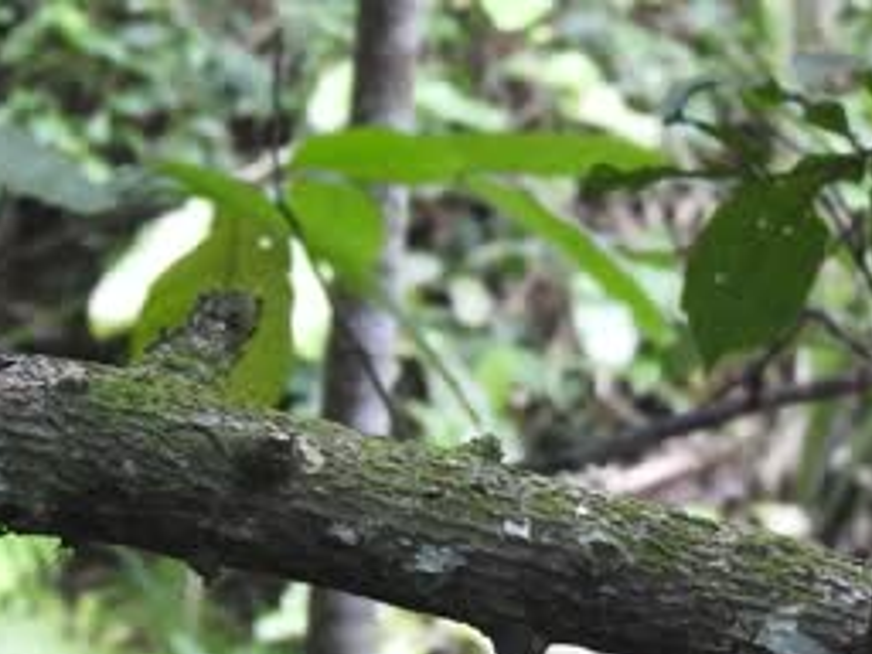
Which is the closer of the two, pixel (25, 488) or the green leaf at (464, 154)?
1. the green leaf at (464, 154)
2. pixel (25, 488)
2. pixel (25, 488)
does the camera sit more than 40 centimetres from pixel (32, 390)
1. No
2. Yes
2. Yes
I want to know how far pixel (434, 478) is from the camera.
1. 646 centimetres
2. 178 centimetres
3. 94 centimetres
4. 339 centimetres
3. 94 centimetres
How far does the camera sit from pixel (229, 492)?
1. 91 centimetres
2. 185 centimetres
1. 91 centimetres
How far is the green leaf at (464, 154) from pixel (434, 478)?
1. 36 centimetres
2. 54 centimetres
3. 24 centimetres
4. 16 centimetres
2. 54 centimetres
